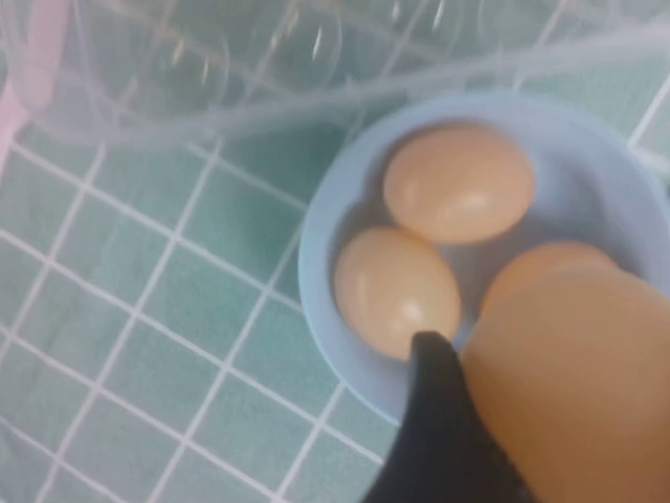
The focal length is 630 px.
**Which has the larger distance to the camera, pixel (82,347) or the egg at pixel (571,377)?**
Pixel (82,347) is further away.

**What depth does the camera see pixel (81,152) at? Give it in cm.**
It's roughly 28.9 centimeters from the lens.

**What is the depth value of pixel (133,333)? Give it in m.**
Looks like 0.289 meters.

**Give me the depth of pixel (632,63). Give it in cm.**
Estimated at 23.9 centimeters.

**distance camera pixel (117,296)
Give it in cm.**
About 29.0 centimeters.

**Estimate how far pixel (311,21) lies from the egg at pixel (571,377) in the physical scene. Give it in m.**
It comes to 0.209 meters.

